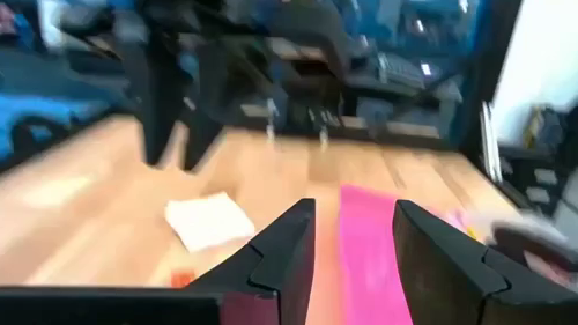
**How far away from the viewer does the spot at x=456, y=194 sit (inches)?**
The spot at x=456, y=194 sits about 23.0 in away.

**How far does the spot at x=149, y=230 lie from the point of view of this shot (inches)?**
Depth: 16.6 in.

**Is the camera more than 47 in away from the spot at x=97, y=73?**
Yes.

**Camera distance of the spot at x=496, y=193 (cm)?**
Close to 60.7 cm.

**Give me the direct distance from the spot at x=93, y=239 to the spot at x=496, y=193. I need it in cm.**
The distance is about 58.8 cm.

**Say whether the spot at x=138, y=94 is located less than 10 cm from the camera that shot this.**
No.

